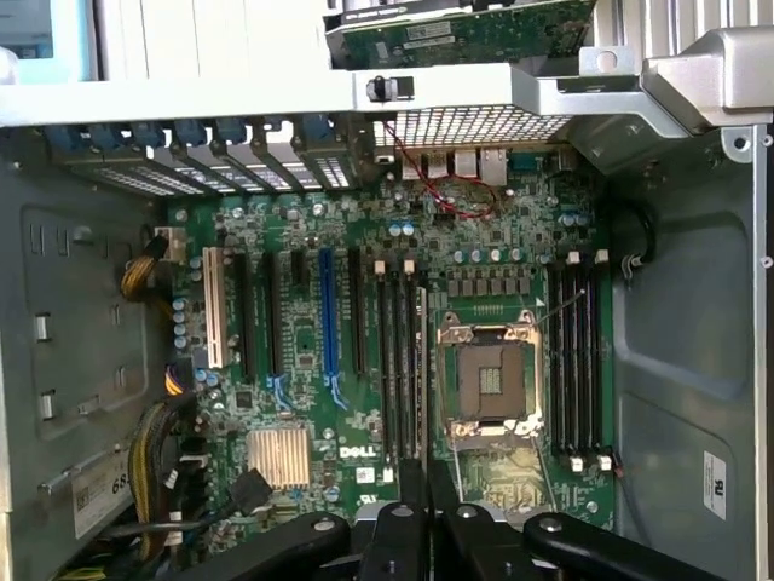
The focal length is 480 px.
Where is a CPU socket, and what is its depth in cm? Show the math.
Position in the image: (490, 363)
Endpoints: (489, 324), (492, 442)
Size in the image = sqrt((492 - 489)^2 + (442 - 324)^2) = 118 px
True size: about 8.5 cm
Depth = focal length * true size / size in the image = 480 * 8.5 / 118 = 34.6 cm
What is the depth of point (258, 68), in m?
0.360
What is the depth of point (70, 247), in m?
0.251
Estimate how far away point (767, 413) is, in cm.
19.9
